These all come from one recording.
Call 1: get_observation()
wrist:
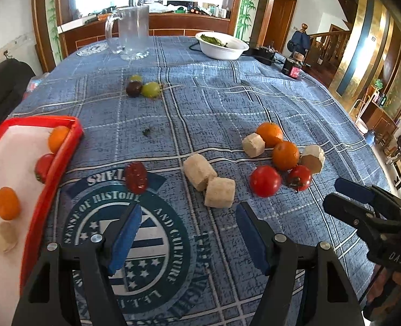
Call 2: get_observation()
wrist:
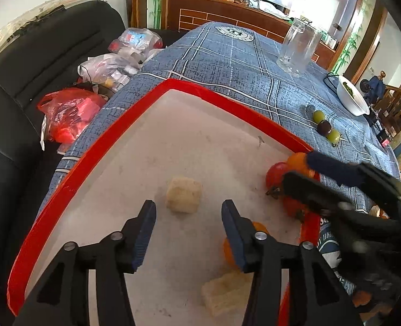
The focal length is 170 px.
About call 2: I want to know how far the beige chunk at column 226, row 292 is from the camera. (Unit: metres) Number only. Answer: 0.085
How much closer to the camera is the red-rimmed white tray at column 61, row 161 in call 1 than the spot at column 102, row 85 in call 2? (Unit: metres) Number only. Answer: 0.412
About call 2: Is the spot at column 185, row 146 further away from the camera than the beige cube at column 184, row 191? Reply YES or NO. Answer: YES
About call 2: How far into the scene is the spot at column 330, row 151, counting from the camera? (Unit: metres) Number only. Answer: 0.220
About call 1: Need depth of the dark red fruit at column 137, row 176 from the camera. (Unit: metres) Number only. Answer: 0.142
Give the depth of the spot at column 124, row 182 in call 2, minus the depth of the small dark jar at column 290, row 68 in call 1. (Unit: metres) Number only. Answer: -0.282
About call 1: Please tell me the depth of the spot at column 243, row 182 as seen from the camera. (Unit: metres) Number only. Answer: 0.169
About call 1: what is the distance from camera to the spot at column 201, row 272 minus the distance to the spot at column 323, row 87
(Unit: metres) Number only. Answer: -0.278
